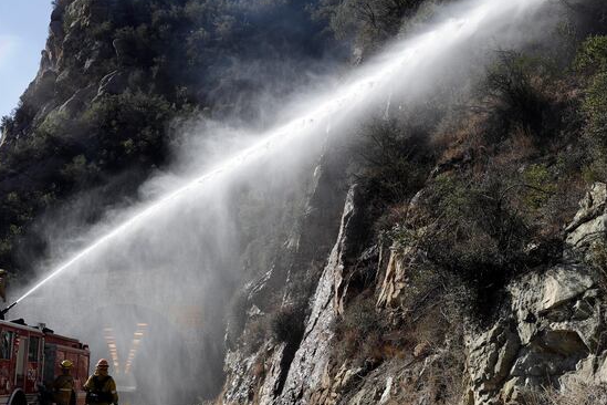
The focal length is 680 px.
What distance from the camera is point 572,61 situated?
20784 mm

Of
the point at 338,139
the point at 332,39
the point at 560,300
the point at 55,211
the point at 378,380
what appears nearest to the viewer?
the point at 560,300

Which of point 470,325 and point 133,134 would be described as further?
point 133,134

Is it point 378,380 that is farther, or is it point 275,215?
point 275,215

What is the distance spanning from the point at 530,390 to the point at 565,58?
43.5 feet

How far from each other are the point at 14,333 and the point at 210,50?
52.5 meters

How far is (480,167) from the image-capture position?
63.9 ft

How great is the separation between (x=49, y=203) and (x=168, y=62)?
18.8 meters

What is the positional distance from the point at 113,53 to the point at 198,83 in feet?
28.0

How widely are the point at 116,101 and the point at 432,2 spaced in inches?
1366

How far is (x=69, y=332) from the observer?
144ft

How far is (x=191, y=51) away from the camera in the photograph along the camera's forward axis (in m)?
63.0

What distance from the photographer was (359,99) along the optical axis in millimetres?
30273

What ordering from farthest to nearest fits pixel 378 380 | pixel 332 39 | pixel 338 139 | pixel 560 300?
pixel 332 39
pixel 338 139
pixel 378 380
pixel 560 300

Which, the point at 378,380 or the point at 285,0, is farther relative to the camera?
the point at 285,0

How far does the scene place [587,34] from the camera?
70.8ft

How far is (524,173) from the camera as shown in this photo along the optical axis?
17324 mm

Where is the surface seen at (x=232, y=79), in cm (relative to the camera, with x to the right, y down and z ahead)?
(-623, -1079, 5986)

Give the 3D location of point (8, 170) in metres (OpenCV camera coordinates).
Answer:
(-23.57, -2.54, 53.10)

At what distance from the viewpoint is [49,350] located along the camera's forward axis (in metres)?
16.6

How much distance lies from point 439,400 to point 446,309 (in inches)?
80.9

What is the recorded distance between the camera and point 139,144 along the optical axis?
5324cm

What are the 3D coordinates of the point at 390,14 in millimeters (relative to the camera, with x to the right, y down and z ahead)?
(4041, -8734, 32518)
